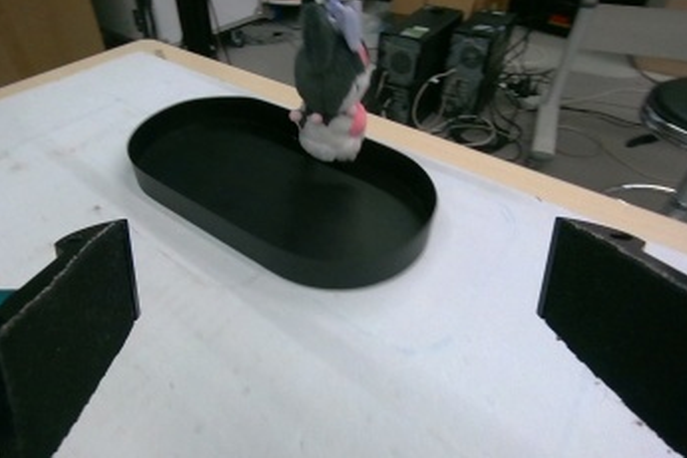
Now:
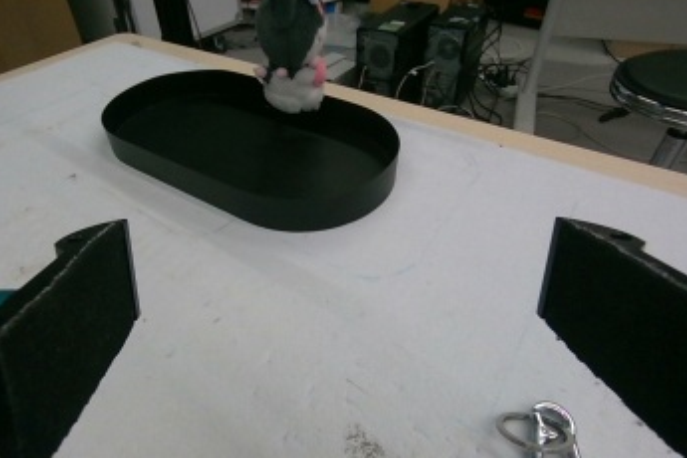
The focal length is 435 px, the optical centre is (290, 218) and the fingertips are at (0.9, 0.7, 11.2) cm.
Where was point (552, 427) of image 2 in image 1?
out of view
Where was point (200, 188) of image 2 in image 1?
[227, 233]
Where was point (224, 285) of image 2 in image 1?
[253, 350]
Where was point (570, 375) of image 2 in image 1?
out of view
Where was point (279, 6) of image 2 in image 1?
[315, 51]
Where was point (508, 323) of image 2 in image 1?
[551, 415]
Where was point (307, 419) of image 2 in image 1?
out of view
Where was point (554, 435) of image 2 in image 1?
out of view
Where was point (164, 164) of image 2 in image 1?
[190, 204]
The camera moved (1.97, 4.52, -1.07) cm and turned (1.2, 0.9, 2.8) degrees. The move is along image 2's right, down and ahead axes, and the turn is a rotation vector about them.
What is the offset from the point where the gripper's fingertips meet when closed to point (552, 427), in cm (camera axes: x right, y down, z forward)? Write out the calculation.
Same point in image 1: out of view, so can't triangulate
Depth ≈ 19.3 cm
Right of the camera ≈ 11.8 cm
Down from the camera ≈ 9.4 cm
Offset = (right, down, depth) - fingertips = (11.8, 9.4, 19.3) - (0.9, 0.7, 11.2) = (10.9, 8.7, 8.1) cm
Would the fingertips close on that exact spot? no
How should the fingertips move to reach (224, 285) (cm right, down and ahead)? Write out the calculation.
Same point in image 1: (253, 350)
Lens distortion: small
With the camera's turn undone = (253, 350) rotated by (-1.2, -0.9, -2.8) degrees = (253, 362)
Parallax in y = 362 - 285 = 77 px
Pixels from centre = 362 - 218 = 144 px
Depth = (focal length · move down - pixels from centre · move ahead) / parallax = (435 · 4.52 - 144 · (-1.07)) / 77 = (1966.2 - (-154.08)) / 77 = 2120.28 / 77 = 27.5 cm
Right of the camera = (x - centre x) · depth / focal length = (224 - 290) · 27.5 / 435 = -4.2 cm
Down from the camera = (y - centre y) · depth / focal length = (285 - 218) · 27.5 / 435 = 4.2 cm
Offset = (right, down, depth) - fingertips = (-4.2, 4.2, 27.5) - (0.9, 0.7, 11.2) = (-5.1, 3.5, 16.3) cm
Would the fingertips close on that exact spot? no
